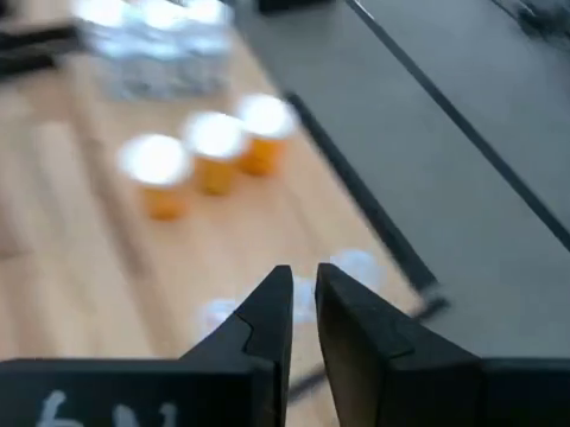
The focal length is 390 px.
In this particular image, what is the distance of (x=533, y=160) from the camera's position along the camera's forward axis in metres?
1.730

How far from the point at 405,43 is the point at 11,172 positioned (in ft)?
6.478

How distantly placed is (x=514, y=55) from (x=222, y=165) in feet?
7.594

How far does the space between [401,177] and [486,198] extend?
1.158 feet

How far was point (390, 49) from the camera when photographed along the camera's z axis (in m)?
1.961

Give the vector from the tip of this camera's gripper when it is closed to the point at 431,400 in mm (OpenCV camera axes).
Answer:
(12, 3, -62)

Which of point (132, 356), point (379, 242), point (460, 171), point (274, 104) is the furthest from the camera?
point (460, 171)

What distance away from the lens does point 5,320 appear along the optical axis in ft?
1.326

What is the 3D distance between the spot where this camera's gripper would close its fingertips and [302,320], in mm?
152

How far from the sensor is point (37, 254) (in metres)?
0.444

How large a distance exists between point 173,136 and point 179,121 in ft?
0.068

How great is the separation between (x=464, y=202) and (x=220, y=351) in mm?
1666

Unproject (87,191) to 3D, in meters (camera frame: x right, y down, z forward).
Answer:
(-0.258, -0.029, 0.494)

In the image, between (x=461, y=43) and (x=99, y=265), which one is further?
(x=461, y=43)

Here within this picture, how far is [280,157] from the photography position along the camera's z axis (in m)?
0.388

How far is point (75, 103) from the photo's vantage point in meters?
0.557

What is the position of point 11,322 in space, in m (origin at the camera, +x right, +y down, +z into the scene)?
(-0.299, 0.119, 0.405)

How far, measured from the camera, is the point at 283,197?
1.201 ft

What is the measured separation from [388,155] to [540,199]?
65.2 cm

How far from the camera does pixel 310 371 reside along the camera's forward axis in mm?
294

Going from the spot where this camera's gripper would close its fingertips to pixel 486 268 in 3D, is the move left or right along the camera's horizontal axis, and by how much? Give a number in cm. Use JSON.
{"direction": "right", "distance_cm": 72.4}

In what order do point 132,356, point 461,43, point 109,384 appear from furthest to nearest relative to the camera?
point 461,43 → point 132,356 → point 109,384

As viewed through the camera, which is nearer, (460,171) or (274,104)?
(274,104)

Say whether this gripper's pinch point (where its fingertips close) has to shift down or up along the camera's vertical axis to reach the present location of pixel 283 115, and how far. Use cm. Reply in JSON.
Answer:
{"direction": "up", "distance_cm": 10.1}

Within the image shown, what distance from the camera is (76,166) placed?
0.508m

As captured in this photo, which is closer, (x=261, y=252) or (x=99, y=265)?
(x=261, y=252)

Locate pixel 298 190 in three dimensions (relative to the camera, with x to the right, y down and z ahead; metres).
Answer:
(0.013, -0.022, 0.373)
